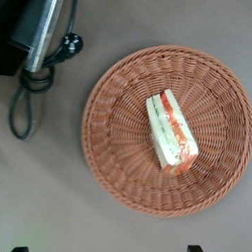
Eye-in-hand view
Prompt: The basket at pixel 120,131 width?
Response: About 29 cm.

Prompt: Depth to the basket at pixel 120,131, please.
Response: About 50 cm.

